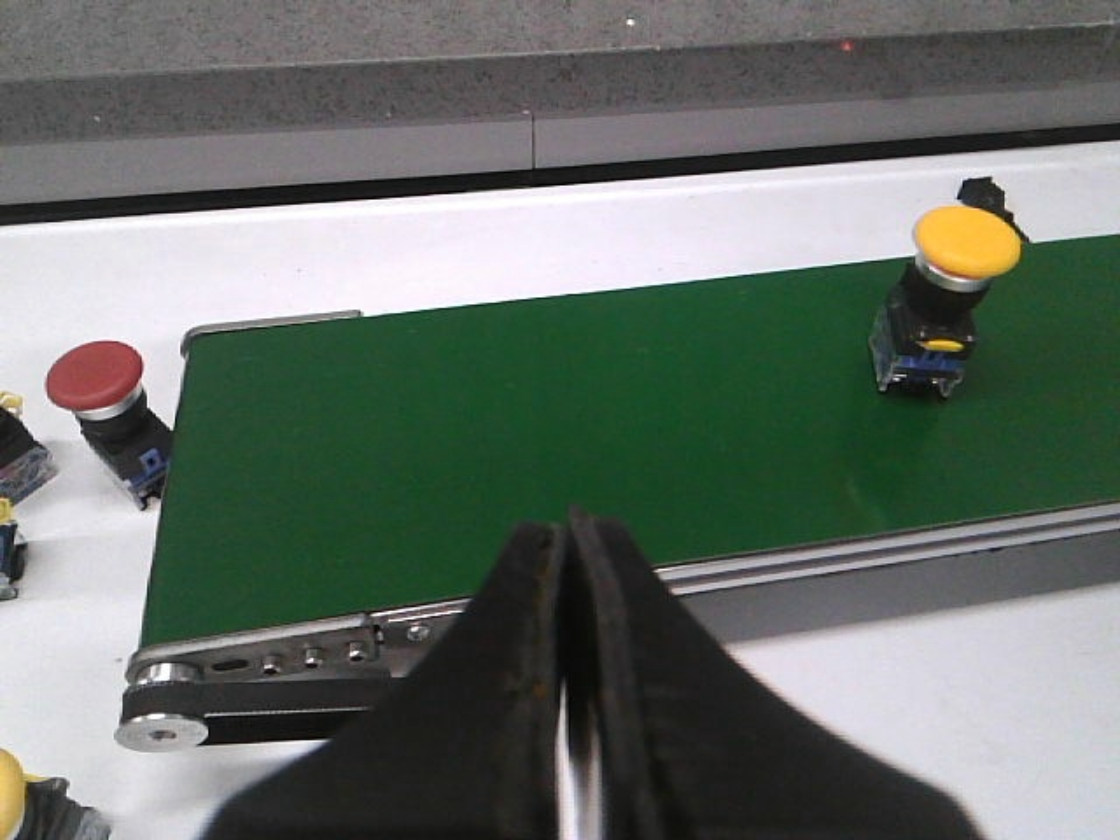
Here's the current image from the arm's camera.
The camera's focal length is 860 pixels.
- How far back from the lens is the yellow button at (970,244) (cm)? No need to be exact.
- I'd say 31 cm.
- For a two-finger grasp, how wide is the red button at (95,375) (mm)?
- Maybe 37 mm.
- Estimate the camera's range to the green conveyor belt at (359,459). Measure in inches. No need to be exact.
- Depth: 13 in.
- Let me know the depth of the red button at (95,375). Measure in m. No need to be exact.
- About 0.36 m from the camera.
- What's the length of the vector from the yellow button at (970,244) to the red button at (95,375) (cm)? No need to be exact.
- Somewhere around 35 cm.
